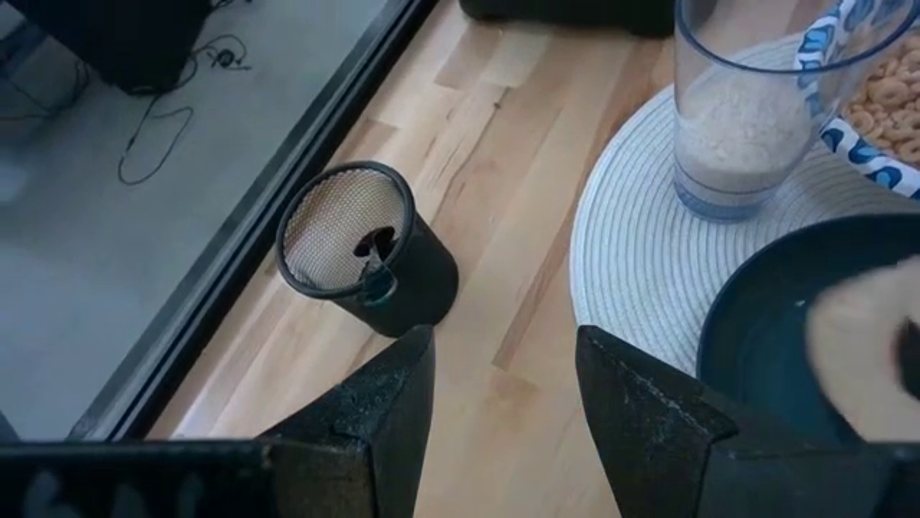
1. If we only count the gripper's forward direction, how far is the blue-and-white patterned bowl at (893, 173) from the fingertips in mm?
About 153 mm, forward only.
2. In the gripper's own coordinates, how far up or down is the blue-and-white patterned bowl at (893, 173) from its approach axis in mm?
Move 17 mm up.
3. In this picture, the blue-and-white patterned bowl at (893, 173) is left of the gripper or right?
right
